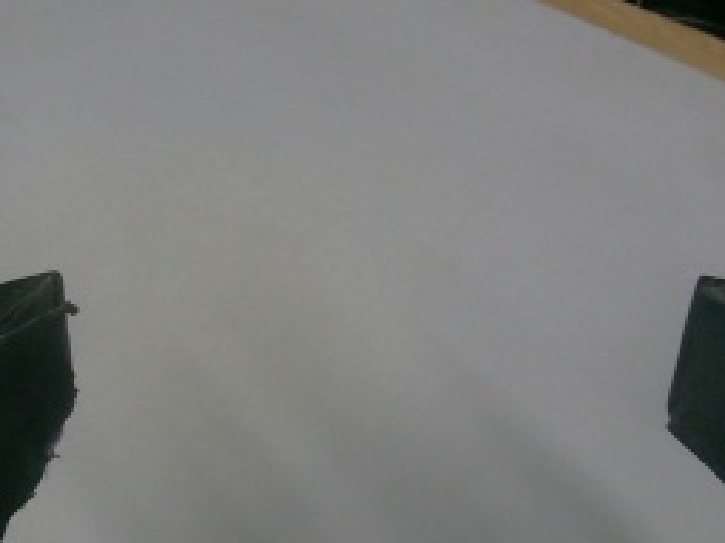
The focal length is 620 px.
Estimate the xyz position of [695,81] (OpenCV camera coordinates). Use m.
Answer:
(0.200, -0.116, 0.391)

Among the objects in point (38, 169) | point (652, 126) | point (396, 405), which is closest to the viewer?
point (396, 405)

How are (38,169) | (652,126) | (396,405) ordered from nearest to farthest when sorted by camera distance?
(396,405) < (38,169) < (652,126)

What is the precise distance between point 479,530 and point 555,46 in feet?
1.056

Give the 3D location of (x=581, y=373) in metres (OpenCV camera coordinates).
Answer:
(0.081, 0.038, 0.240)

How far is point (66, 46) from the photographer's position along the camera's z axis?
37.0 centimetres

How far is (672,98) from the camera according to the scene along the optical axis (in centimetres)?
37.6

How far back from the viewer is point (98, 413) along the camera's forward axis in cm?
21.0

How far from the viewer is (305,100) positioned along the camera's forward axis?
34.7cm

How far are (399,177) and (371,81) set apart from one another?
89mm

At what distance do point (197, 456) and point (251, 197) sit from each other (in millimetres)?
131

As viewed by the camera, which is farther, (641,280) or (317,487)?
(641,280)

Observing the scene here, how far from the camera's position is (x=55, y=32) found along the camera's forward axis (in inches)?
14.92

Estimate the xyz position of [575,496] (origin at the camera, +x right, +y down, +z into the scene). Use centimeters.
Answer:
(6.8, 7.3, 20.8)

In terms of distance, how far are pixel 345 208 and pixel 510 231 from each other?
0.250 feet

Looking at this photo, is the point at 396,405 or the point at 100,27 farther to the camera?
the point at 100,27

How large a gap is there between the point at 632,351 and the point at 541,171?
0.357 ft

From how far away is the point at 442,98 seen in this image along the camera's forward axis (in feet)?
1.181

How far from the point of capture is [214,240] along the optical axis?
270mm

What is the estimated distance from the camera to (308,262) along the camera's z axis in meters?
0.266

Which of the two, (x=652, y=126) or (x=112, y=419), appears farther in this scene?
(x=652, y=126)

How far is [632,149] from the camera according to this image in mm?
339

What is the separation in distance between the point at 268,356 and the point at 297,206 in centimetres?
8.5
